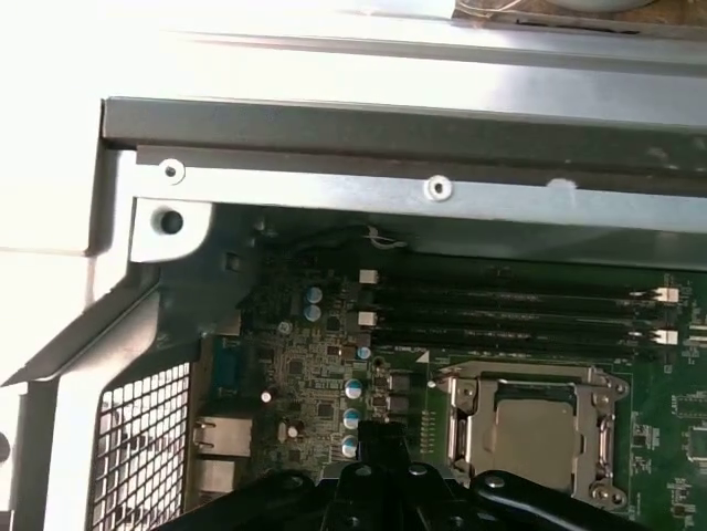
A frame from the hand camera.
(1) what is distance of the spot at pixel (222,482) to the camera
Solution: 19.6 cm
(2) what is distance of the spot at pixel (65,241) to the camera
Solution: 8.0 cm
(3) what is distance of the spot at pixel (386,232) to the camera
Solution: 19.2 cm
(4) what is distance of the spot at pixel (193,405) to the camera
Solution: 19.3 cm
